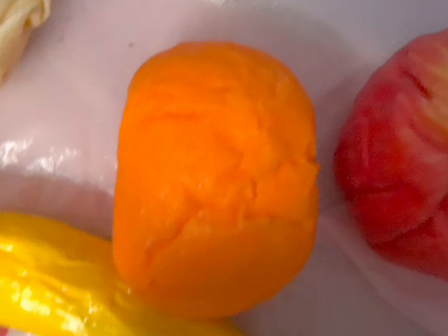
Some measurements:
<question>From the camera's view, the orange fruit at (217, 205) is not on which side of the yellow banana: right or left?</question>
<answer>left</answer>
<question>With the camera held level facing south, which way from centre lies the yellow banana, west or east?</question>
<answer>east</answer>
<question>If the gripper ignored the item closer to the image's top edge, which of the orange fruit at (217, 205) or the yellow banana would it pick?</question>
<answer>the yellow banana</answer>
